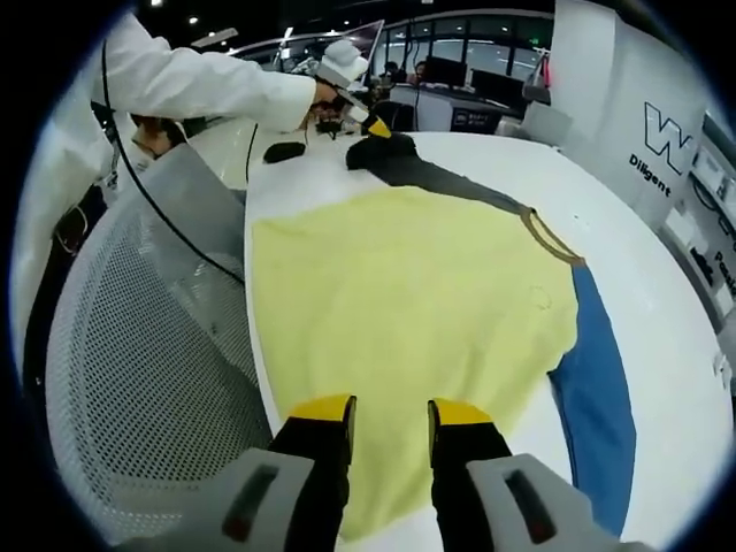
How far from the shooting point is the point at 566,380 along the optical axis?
6.84 inches

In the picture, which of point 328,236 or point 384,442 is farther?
point 328,236

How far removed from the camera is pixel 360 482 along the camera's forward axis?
0.424ft

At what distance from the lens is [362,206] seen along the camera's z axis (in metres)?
0.327

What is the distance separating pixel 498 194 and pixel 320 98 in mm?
340

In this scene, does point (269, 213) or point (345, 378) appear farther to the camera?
point (269, 213)

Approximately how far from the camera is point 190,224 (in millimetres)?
217

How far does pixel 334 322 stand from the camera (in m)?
0.214

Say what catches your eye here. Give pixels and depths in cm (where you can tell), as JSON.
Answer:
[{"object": "blue sleeve", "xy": [598, 391]}, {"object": "grey sleeve", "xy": [449, 178], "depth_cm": 40.1}]

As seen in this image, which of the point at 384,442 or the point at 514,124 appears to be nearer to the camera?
the point at 384,442

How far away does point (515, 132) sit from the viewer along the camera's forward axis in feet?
5.589

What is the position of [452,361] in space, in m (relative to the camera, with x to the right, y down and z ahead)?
(0.059, 0.062, 0.191)

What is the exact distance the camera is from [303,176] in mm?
400

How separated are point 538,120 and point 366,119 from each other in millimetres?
2334

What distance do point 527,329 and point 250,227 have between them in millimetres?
374

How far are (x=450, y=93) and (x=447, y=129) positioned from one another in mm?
508

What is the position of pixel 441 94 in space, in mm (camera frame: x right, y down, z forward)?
(532, -1760, 1641)

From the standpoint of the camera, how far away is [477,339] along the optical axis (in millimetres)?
204
